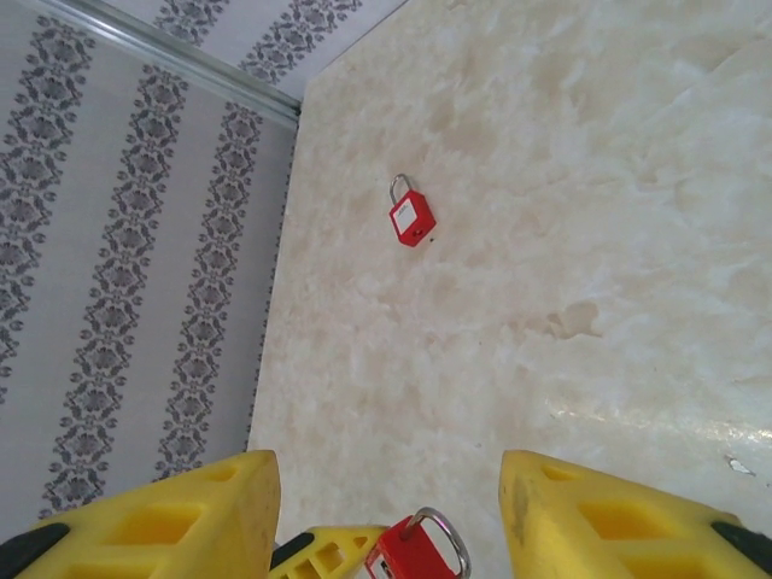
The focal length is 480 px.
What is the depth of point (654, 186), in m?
0.32
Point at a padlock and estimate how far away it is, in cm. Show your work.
Location: (414, 222)
Endpoints: (391, 217), (426, 201)
Apparent span = sqrt((426 - 391)^2 + (217 - 201)^2) = 38 px
Real span ≈ 4.1 cm
Depth = focal length * real span / apparent span = 480 * 4.1 / 38 = 51.8 cm
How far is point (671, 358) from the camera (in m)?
0.29
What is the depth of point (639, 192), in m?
0.33
